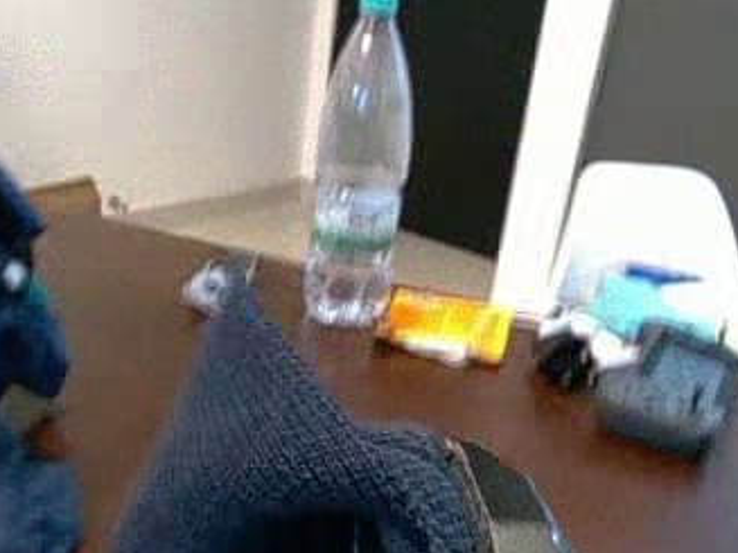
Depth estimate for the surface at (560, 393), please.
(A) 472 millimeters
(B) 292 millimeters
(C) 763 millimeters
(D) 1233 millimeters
(C) 763 millimeters
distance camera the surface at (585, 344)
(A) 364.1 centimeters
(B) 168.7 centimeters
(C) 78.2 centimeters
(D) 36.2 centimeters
(C) 78.2 centimeters
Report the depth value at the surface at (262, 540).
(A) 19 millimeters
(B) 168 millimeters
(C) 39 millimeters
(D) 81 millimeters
(D) 81 millimeters
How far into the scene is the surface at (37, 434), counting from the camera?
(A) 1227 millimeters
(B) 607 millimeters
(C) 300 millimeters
(B) 607 millimeters
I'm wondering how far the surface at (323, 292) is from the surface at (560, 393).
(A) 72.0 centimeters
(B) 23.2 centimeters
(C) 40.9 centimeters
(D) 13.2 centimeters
(B) 23.2 centimeters
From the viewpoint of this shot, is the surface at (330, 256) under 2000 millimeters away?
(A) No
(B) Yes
(B) Yes
